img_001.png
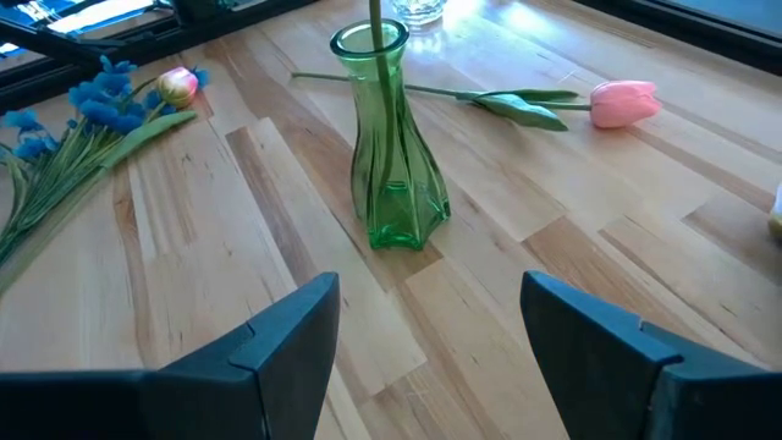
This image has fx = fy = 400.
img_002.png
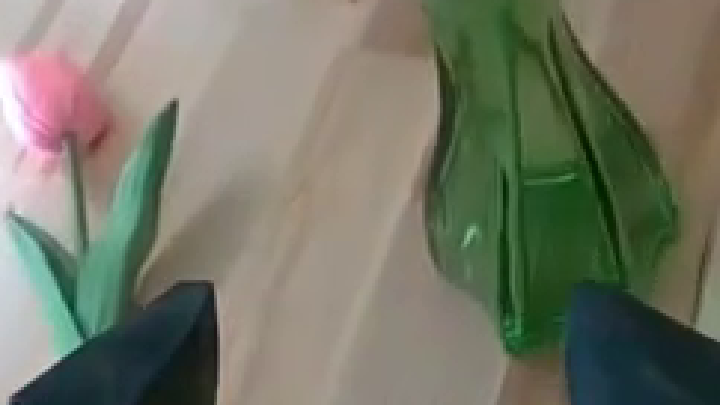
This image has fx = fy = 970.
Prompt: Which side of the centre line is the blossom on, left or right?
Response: Left.

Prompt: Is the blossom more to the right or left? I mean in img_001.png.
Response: Right.

